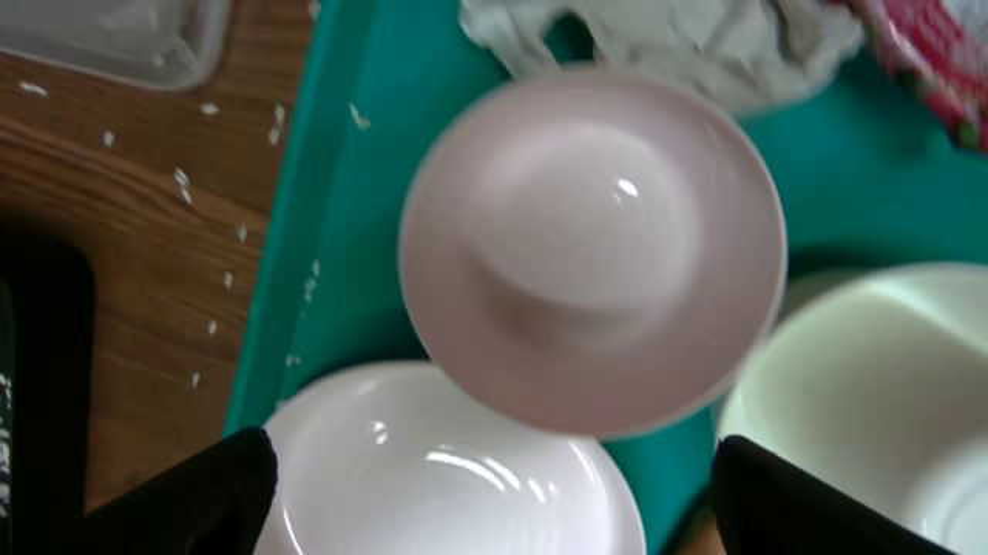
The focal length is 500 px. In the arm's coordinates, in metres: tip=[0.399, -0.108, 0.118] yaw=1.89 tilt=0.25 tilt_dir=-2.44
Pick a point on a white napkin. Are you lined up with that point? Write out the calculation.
White napkin: at (757, 51)
Going straight down, the gripper lands at: (519, 304)
Offset right in the image ~ 0.072 m
Offset up in the image ~ 0.089 m
Image right, in the arm's axes = (cos(yaw), sin(yaw)) = (cos(1.89), sin(1.89)) = (-0.314, 0.949)
Image up, in the arm's axes = (-sin(yaw), cos(yaw)) = (-0.949, -0.314)
Move = offset right * image right + offset up * image up = 0.072 * (-0.314, 0.949) + 0.089 * (-0.949, -0.314) = (-0.107, 0.040) m
Goal = tip + move = (0.399, -0.108) + (-0.107, 0.040) = (0.292, -0.068) m
Distance to move = sqrt((-0.107)**2 + 0.040**2) = 0.114 m
Lined up (within 0.02 m)? 0.114 >= 0.02, so no
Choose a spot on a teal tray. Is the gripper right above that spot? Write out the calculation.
Teal tray: at (883, 191)
Going straight down, the gripper lands at: (519, 304)
Offset right in the image ~ 0.136 m
Offset up in the image ~ 0.047 m
Image right, in the arm's axes = (cos(yaw), sin(yaw)) = (cos(1.89), sin(1.89)) = (-0.314, 0.949)
Image up, in the arm's axes = (-sin(yaw), cos(yaw)) = (-0.949, -0.314)
Move = offset right * image right + offset up * image up = 0.136 * (-0.314, 0.949) + 0.047 * (-0.949, -0.314) = (-0.087, 0.114) m
Goal = tip + move = (0.399, -0.108) + (-0.087, 0.114) = (0.312, 0.006) m
Distance to move = sqrt((-0.087)**2 + 0.114**2) = 0.143 m
Lined up (within 0.02 m)? 0.143 >= 0.02, so no
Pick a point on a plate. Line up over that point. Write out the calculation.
Plate: at (417, 475)
Going straight down, the gripper lands at: (519, 304)
Offset right in the image ~ -0.047 m
Offset up in the image ~ -0.090 m
Image right, in the arm's axes = (cos(yaw), sin(yaw)) = (cos(1.89), sin(1.89)) = (-0.314, 0.949)
Image up, in the arm's axes = (-sin(yaw), cos(yaw)) = (-0.949, -0.314)
Move = offset right * image right + offset up * image up = -0.047 * (-0.314, 0.949) + (-0.090) * (-0.949, -0.314) = (0.100, -0.016) m
Goal = tip + move = (0.399, -0.108) + (0.100, -0.016) = (0.499, -0.124) m
Distance to move = sqrt(0.100**2 + (-0.016)**2) = 0.101 m
Lined up before the move (within 0.02 m)? 0.101 >= 0.02, so no
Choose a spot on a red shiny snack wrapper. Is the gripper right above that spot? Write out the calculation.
Red shiny snack wrapper: at (928, 33)
Going straight down, the gripper lands at: (519, 304)
Offset right in the image ~ 0.119 m
Offset up in the image ~ 0.093 m
Image right, in the arm's axes = (cos(yaw), sin(yaw)) = (cos(1.89), sin(1.89)) = (-0.314, 0.949)
Image up, in the arm's axes = (-sin(yaw), cos(yaw)) = (-0.949, -0.314)
Move = offset right * image right + offset up * image up = 0.119 * (-0.314, 0.949) + 0.093 * (-0.949, -0.314) = (-0.126, 0.084) m
Goal = tip + move = (0.399, -0.108) + (-0.126, 0.084) = (0.273, -0.024) m
Distance to move = sqrt((-0.126)**2 + 0.084**2) = 0.151 m
Lined up (within 0.02 m)? 0.151 >= 0.02, so no
